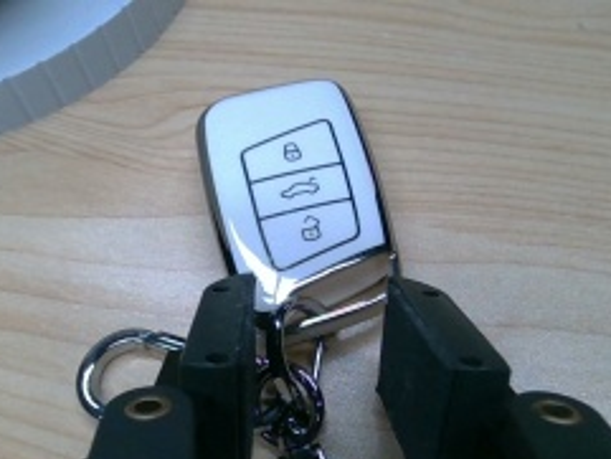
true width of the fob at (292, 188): 3.6 cm
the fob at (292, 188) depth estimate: 12.1 cm
